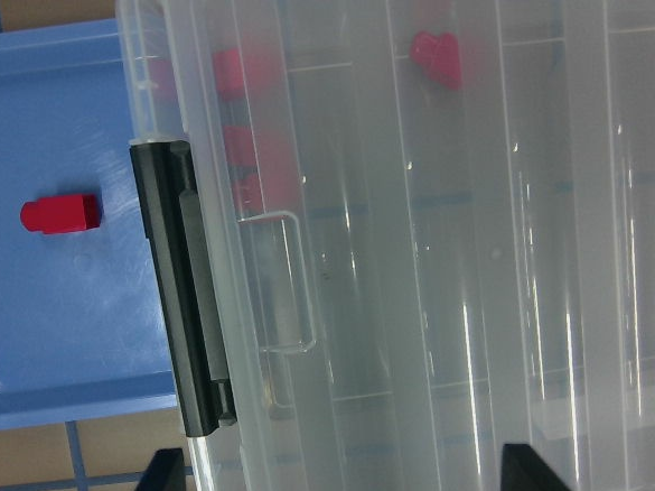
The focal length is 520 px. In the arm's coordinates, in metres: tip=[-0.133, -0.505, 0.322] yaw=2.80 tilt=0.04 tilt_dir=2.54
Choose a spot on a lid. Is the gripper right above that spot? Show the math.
Lid: pixel (54, 330)
Going straight down, the gripper lands at: (300, 289)
Error right in the image ≈ -0.229 m
Error up in the image ≈ -0.031 m
Image right, in the arm's axes = (cos(yaw), sin(yaw)) = (cos(2.80), sin(2.80)) = (-0.942, 0.335)
Image up, in the arm's axes = (-sin(yaw), cos(yaw)) = (-0.335, -0.942)
Move = error right * image right + error up * image up = -0.229 * (-0.942, 0.335) + (-0.031) * (-0.335, -0.942) = (0.226, -0.048) m
Goal = tip + move = (-0.133, -0.505) + (0.226, -0.048) = (0.093, -0.553) m
Length of the move = sqrt(0.226^2 + (-0.048)^2) = 0.231 m
Lined up (within 0.02 m)? 0.231 >= 0.02, so no
